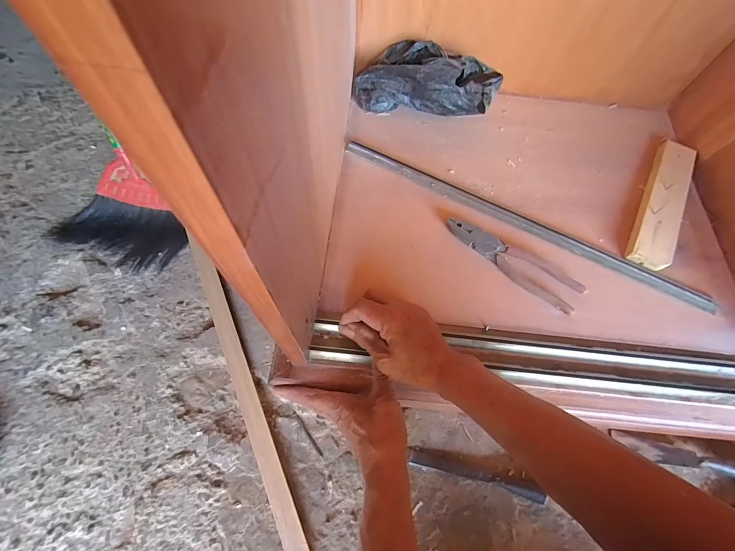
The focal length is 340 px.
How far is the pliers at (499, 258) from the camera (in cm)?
46.2
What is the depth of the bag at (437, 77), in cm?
54.8
